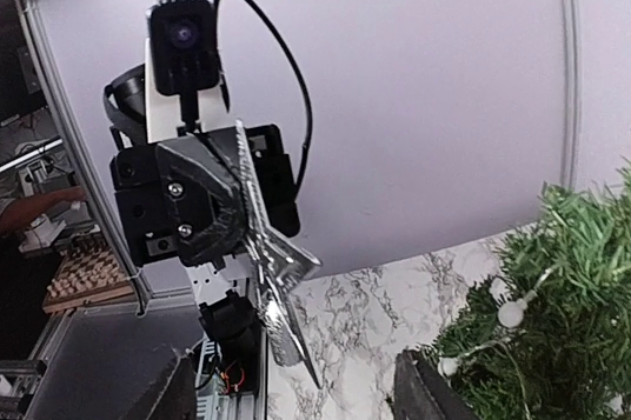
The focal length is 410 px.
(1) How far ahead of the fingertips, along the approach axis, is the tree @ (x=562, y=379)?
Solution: about 59 mm
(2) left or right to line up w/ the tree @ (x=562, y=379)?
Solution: right
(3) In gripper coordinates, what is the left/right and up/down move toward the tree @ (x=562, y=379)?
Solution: 178 mm to the right, 125 mm down
